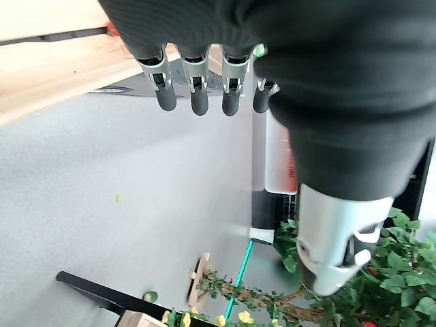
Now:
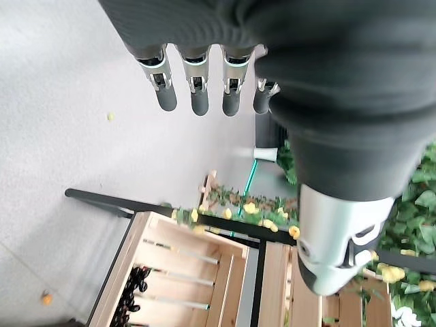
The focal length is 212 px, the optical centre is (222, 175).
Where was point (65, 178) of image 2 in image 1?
[61, 260]
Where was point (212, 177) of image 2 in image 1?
[205, 261]
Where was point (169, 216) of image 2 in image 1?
[160, 318]
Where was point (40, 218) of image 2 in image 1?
[24, 303]
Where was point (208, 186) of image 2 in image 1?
[199, 271]
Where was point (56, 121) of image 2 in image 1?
[70, 203]
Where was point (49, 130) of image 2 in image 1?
[61, 212]
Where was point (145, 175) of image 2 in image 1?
[139, 257]
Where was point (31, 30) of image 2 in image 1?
[73, 129]
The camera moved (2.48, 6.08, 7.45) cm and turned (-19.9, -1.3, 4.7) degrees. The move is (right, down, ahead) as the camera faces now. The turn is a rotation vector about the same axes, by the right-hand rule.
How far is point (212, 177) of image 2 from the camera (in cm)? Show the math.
Match in image 1: (205, 261)
Lens distortion: small
Without the rotation = (205, 261) rotated by (19.9, 1.3, -4.7) degrees = (215, 184)
Disparity in y = 184 - 177 = 7 px, too small to triangulate
Estimated depth ≈ 190.2 cm
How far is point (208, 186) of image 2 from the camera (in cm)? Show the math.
Match in image 1: (199, 271)
Lens distortion: small
Without the rotation = (199, 271) rotated by (19.9, 1.3, -4.7) degrees = (210, 193)
Disparity in y = 193 - 186 = 7 px, too small to triangulate
Estimated depth ≈ 183.4 cm
